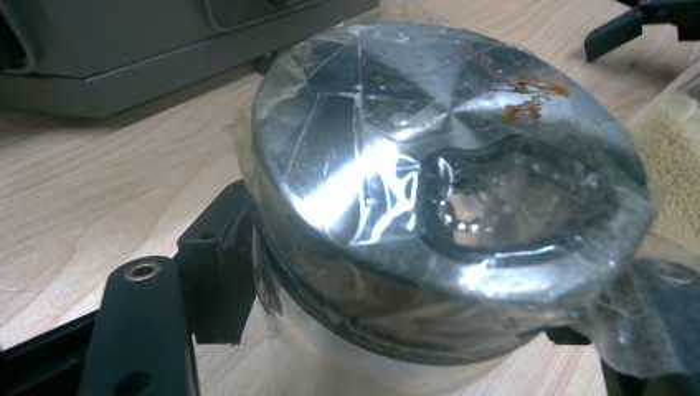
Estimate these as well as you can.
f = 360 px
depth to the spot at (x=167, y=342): 5.7 centimetres.
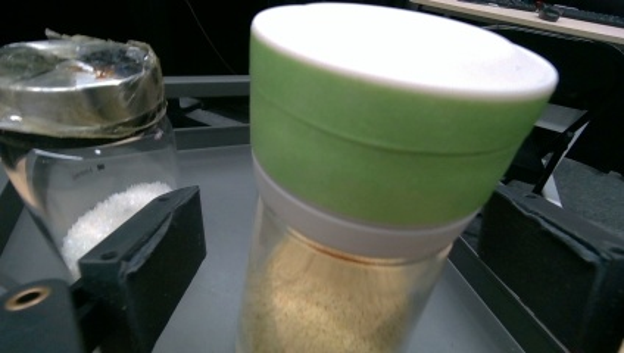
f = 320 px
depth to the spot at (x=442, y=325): 17.8 centimetres.
